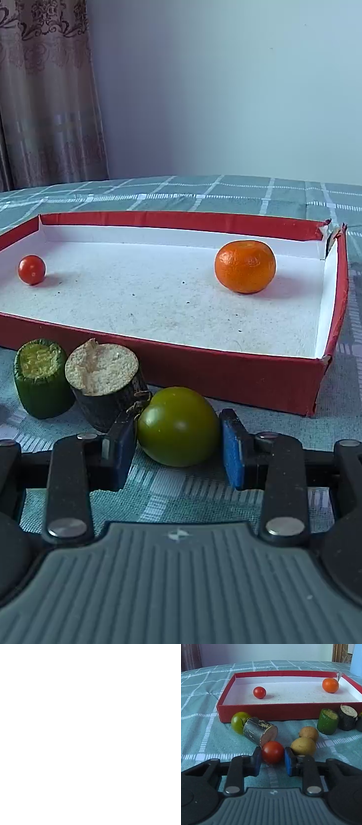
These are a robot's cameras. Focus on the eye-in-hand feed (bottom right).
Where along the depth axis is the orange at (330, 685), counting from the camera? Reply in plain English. I'd say 0.317 m.
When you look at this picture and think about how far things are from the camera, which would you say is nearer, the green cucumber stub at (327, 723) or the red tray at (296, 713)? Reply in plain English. That would be the green cucumber stub.
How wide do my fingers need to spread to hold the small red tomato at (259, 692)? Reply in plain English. 0.027 m
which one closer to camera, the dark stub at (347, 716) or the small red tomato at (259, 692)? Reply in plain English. The dark stub.
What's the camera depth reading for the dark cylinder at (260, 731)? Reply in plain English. It's about 0.166 m away.
